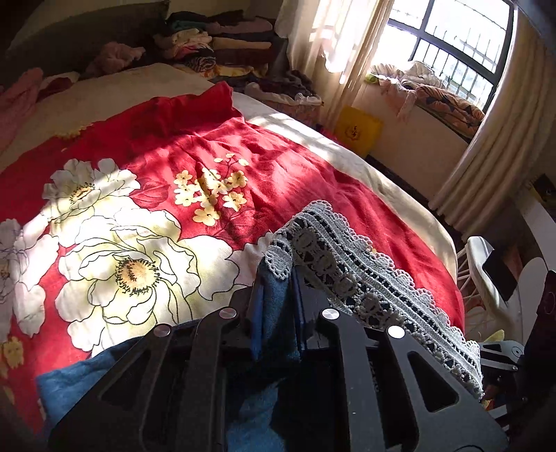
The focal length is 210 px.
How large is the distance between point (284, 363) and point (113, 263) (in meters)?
0.165

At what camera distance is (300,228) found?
0.419 feet

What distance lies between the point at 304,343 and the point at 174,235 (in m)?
0.169

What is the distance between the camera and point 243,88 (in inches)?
52.49

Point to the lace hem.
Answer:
(351, 271)

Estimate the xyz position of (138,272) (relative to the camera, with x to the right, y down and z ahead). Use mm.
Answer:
(-120, 43, 154)

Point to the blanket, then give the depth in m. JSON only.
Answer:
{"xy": [313, 181], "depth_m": 0.286}

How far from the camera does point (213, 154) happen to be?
0.288 metres

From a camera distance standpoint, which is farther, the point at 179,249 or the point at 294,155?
the point at 294,155

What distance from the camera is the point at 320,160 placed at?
0.357m

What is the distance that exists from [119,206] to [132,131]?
6.66 inches

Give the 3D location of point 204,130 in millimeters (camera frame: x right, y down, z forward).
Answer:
(-129, -162, 343)

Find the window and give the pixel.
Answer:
(459, 52)

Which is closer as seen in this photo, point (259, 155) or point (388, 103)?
point (259, 155)

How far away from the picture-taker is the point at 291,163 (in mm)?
307

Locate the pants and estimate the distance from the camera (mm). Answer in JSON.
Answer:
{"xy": [275, 313], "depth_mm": 96}

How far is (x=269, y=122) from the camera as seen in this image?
0.457 m

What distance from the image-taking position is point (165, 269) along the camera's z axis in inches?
6.44

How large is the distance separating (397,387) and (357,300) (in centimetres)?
6.8

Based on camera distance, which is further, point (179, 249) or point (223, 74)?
point (223, 74)

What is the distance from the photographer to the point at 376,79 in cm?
116.7
